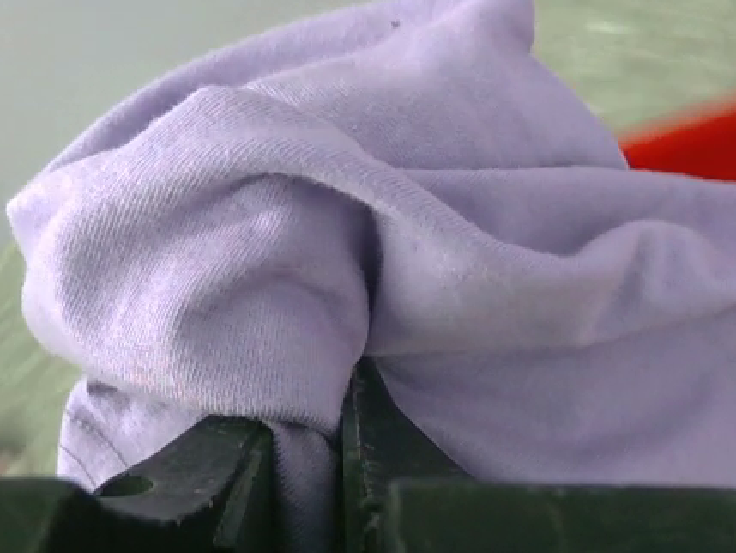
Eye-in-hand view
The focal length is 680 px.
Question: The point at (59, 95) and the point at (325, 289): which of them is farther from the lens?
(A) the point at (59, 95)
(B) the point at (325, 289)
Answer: A

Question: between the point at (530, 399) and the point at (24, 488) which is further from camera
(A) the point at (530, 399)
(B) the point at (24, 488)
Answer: A

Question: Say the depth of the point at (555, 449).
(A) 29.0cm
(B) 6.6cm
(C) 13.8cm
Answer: C

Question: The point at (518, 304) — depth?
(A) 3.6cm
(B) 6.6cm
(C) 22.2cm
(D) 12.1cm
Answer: D

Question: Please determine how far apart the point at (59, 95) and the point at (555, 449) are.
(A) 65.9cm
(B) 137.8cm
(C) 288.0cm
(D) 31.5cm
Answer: A

